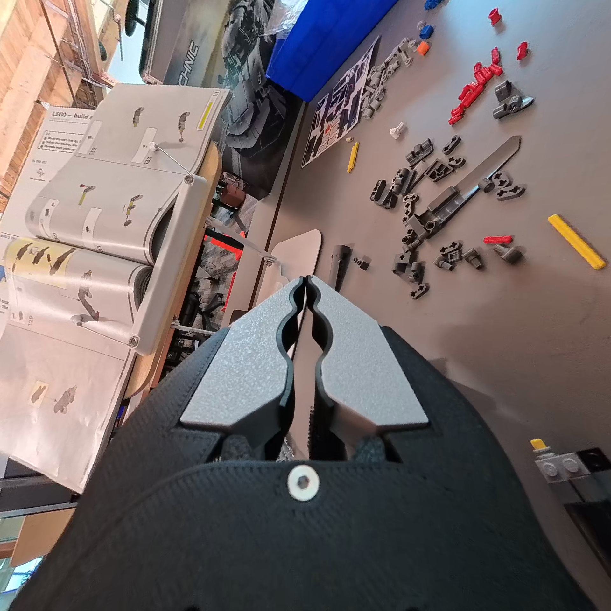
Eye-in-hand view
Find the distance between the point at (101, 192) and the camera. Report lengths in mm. It's roughly 309 millimetres from the lens.
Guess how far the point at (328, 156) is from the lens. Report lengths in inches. Approximately 16.4 inches.
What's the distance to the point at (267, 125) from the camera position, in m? Its depth is about 0.584 metres.
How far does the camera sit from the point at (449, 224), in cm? The point at (449, 224) sits about 20.6 centimetres away.
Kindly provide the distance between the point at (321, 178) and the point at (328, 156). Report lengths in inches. Around 1.5 inches.
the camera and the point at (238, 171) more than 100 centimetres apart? nope
